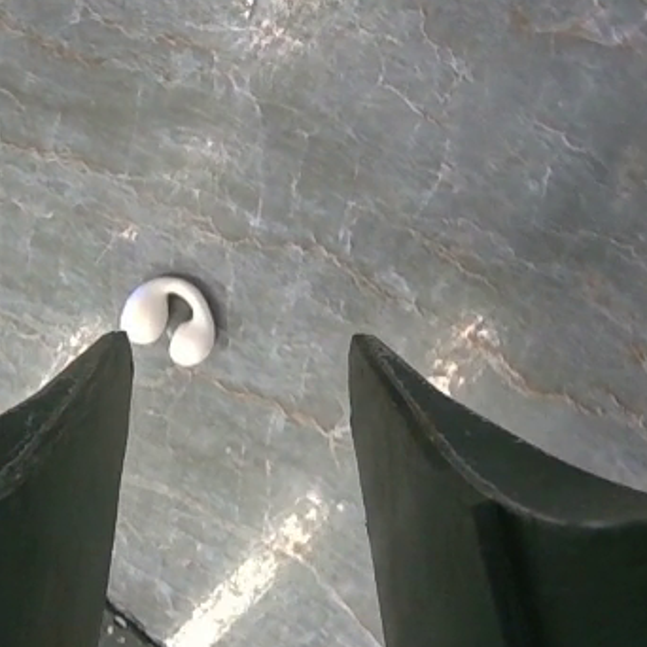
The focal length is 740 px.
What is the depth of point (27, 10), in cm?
21.3
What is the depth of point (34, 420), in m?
0.098
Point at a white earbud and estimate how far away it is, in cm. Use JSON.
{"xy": [146, 309], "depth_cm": 21.2}
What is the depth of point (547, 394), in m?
0.186
